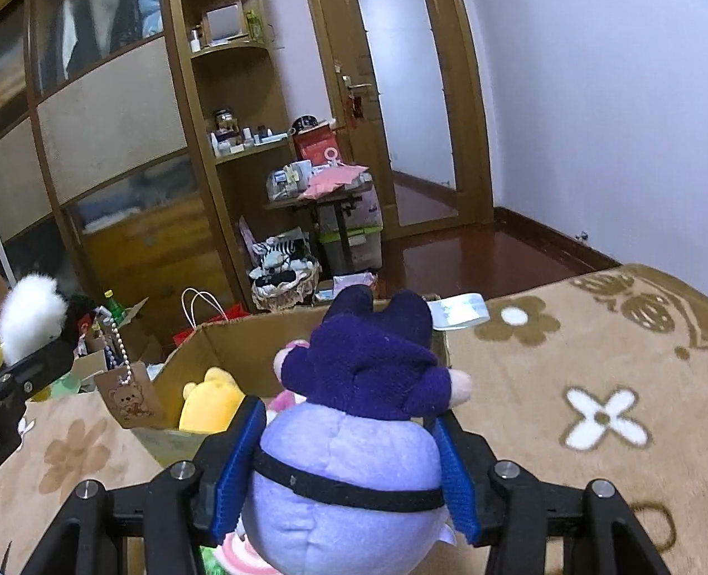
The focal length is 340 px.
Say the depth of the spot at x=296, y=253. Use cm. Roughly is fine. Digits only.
138
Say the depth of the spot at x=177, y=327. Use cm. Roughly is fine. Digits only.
140
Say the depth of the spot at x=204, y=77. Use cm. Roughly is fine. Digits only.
114
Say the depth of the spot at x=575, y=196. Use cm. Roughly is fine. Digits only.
137
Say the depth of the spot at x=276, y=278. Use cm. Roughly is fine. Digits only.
124
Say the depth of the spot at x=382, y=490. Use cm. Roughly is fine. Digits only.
8
